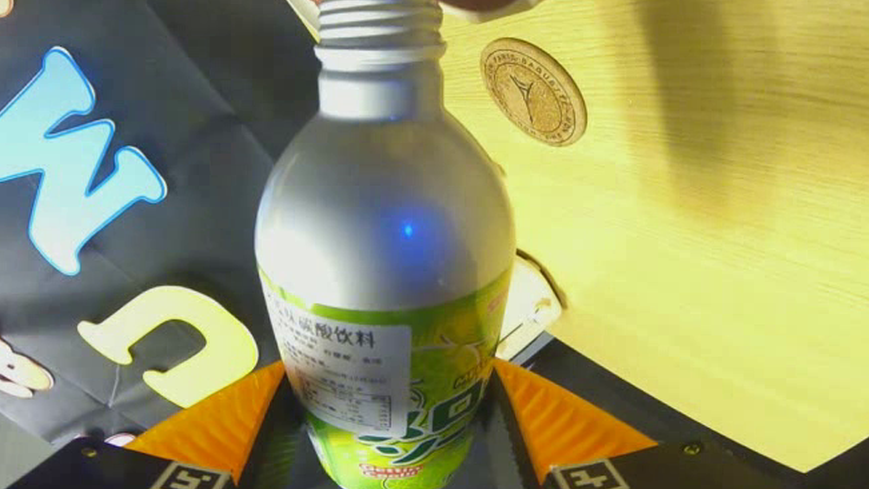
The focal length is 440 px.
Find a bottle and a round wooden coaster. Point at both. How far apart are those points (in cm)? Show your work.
Bottle: pixel (383, 217), depth ≈ 8.2 cm
Round wooden coaster: pixel (531, 86), depth ≈ 29.7 cm
Gap in the image plane ≈ 13.7 cm
Depth gap = 29.7 - 8.2 = 21.5 cm
Distance = sqrt(gap in the image plane^2 + depth gap^2) = sqrt(13.7^2 + 21.5^2) = 25.5 cm
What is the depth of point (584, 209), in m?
0.359
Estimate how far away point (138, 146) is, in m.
0.633
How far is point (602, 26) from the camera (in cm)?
20.6
